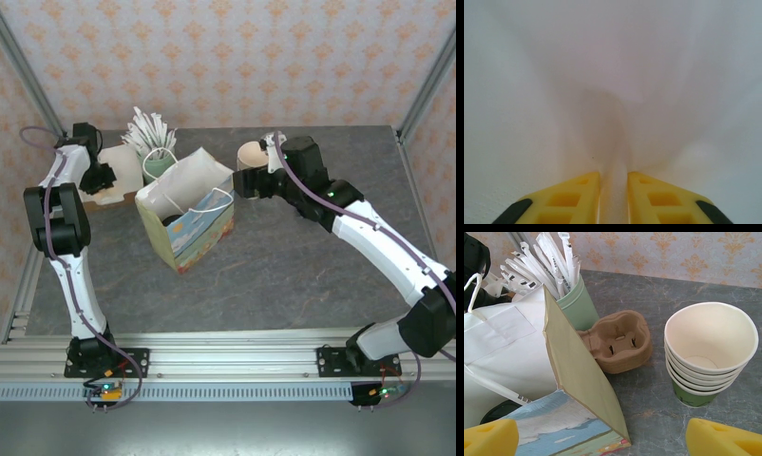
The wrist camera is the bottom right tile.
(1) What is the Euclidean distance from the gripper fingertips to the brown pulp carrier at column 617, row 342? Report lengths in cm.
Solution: 31.2 cm.
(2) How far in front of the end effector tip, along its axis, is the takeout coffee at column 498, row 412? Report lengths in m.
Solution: 0.154 m.
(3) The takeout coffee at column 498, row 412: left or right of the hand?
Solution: Left.
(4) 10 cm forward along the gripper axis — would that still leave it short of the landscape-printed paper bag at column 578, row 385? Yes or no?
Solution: No.
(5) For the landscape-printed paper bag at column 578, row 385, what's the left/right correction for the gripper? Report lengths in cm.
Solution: Left 1.9 cm.
